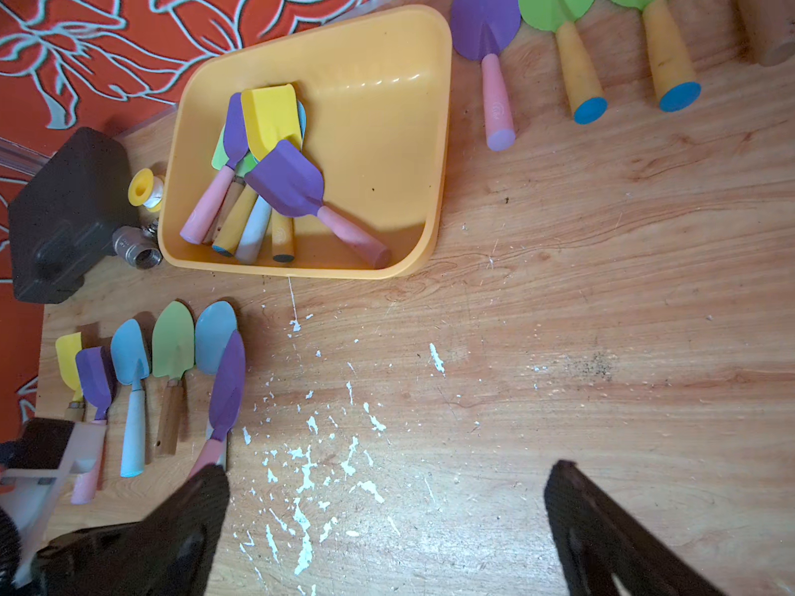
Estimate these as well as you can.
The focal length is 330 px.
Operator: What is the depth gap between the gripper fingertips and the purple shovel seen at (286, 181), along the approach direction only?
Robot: around 35.1 cm
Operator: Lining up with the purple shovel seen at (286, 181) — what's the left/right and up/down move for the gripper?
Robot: left by 12.5 cm / up by 1.9 cm
